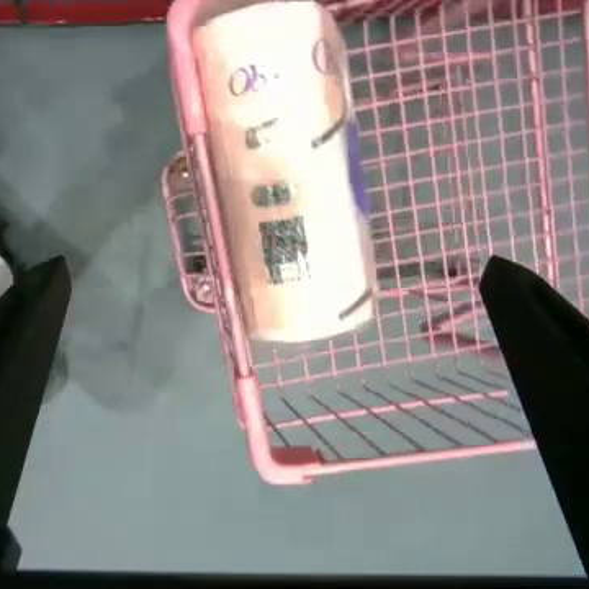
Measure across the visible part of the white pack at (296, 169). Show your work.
True size: about 8.9 cm
Opposite edges: (214, 180), (349, 163)
Size in the image = sqrt((349 - 214)^2 + (180 - 163)^2) = 136 px
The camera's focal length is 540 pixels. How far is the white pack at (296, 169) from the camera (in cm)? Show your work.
Distance from the camera = focal length * true size / size in the image = 540 * 8.9 / 136 = 35.3 cm
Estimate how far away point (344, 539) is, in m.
1.188
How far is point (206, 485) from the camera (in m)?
1.131
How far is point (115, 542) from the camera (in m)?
1.136
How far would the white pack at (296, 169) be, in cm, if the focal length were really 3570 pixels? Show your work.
Distance from the camera = focal length * true size / size in the image = 3570 * 8.9 / 136 = 233.6 cm
